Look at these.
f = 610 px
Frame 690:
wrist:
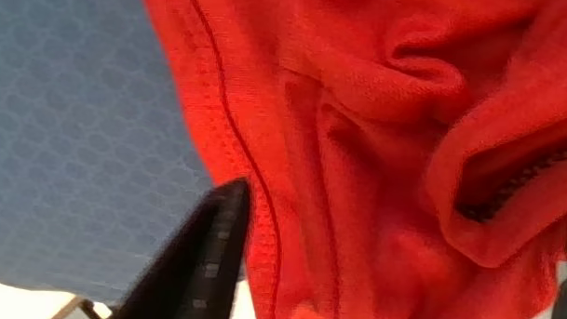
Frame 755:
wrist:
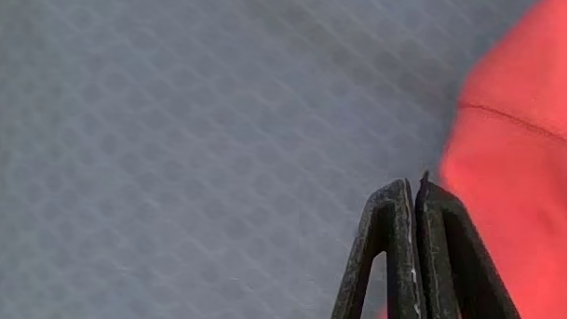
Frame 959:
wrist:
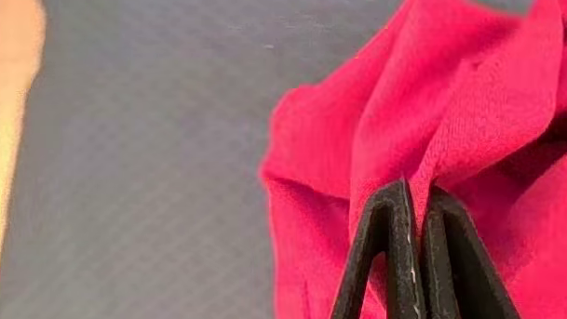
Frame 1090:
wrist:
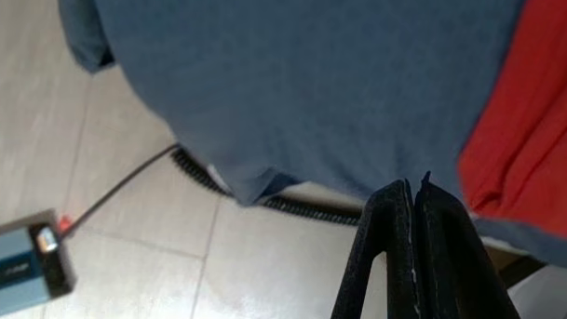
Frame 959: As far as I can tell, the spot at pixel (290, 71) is 0.251 m from the camera.
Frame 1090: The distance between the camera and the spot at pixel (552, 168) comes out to 0.205 m.
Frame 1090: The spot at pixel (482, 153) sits 0.219 m from the camera.
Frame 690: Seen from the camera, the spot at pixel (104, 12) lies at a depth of 0.156 m.
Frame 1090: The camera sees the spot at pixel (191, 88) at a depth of 0.267 m.
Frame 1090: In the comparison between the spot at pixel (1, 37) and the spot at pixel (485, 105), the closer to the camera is the spot at pixel (485, 105).
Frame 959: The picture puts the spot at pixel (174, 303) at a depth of 0.265 m.
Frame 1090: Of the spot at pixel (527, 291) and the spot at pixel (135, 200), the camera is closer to the spot at pixel (527, 291).
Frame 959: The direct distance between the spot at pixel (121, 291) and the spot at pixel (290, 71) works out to 0.123 m.
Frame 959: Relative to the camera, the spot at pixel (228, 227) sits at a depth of 0.251 m.
